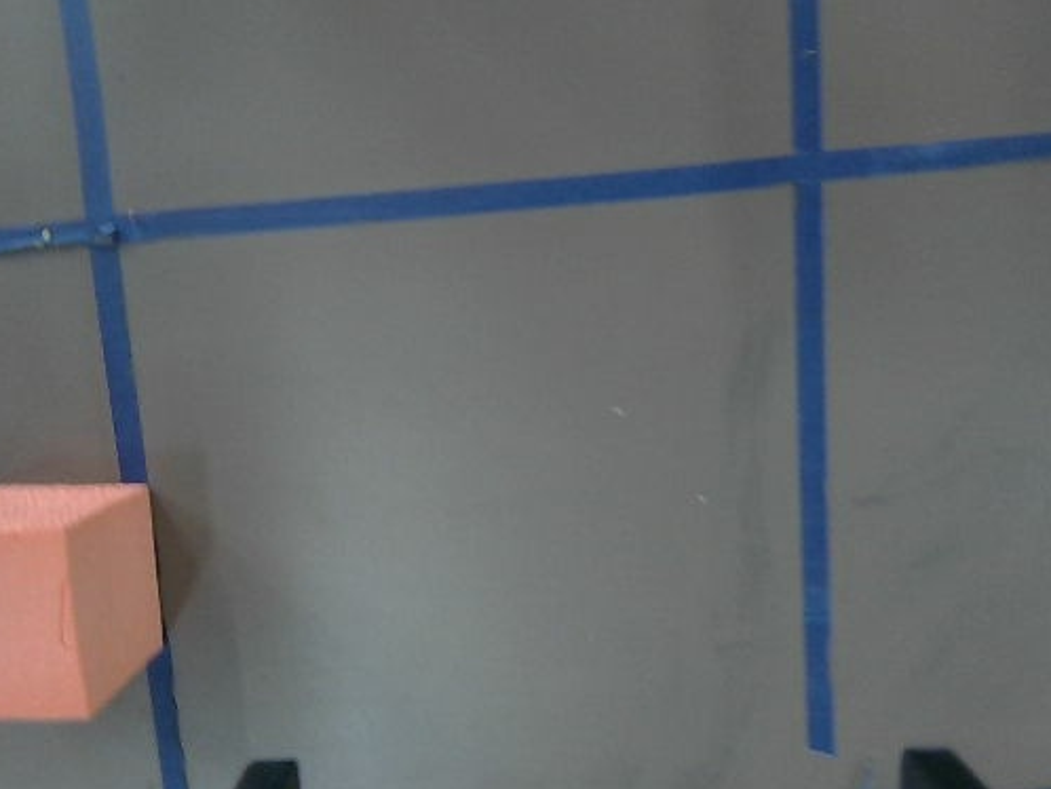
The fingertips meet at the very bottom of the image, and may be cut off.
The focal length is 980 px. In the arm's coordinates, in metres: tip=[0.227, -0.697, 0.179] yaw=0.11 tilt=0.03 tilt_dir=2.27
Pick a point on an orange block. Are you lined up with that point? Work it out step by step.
Orange block: at (22, 581)
Spot straight below the gripper: (567, 541)
Gap right in the picture ~ -0.168 m
Gap up in the picture ~ 0.003 m
Picture right, in the arm's axes = (cos(yaw), sin(yaw)) = (cos(0.11), sin(0.11)) = (0.994, 0.110)
Picture up, in the arm's axes = (-sin(yaw), cos(yaw)) = (-0.110, 0.994)
Move = gap right * picture right + gap up * picture up = -0.168 * (0.994, 0.110) + 0.003 * (-0.110, 0.994) = (-0.167, -0.015) m
Goal = tip + move = (0.227, -0.697) + (-0.167, -0.015) = (0.060, -0.712) m
Distance to move = sqrt((-0.167)**2 + (-0.015)**2) = 0.168 m
Lined up (within 0.02 m)? 0.168 >= 0.02, so no
